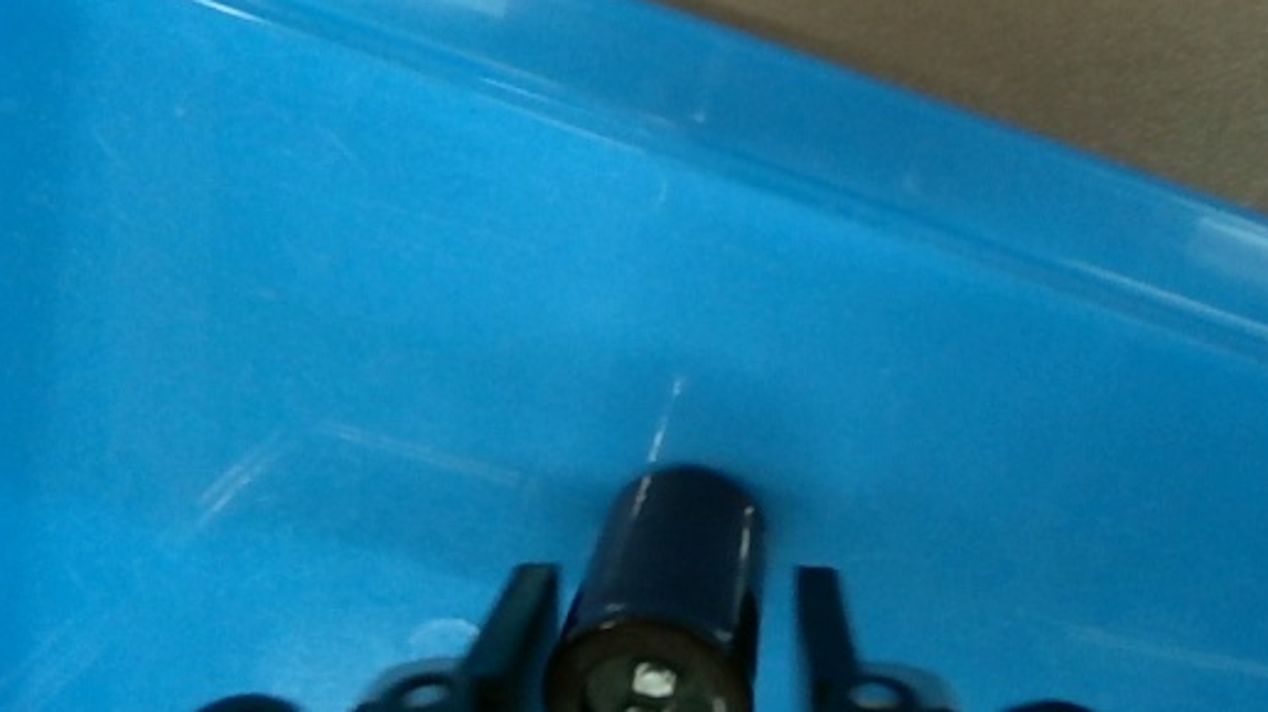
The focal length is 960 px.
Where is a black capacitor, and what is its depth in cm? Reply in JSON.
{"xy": [657, 624], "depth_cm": 12.9}
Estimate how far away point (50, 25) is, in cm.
14.8
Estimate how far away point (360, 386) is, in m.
0.166
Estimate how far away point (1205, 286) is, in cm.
12.1
